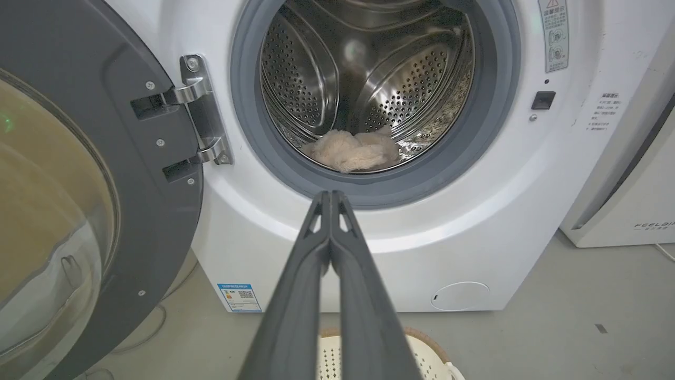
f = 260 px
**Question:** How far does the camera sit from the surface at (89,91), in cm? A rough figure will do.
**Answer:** 21

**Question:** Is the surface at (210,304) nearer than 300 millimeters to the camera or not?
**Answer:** Nope.

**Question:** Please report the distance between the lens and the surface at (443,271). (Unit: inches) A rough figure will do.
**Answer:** 18

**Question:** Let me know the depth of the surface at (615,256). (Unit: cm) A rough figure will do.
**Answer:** 66

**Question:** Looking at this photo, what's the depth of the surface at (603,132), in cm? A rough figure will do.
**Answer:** 30

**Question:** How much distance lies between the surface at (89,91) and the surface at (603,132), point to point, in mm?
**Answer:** 551

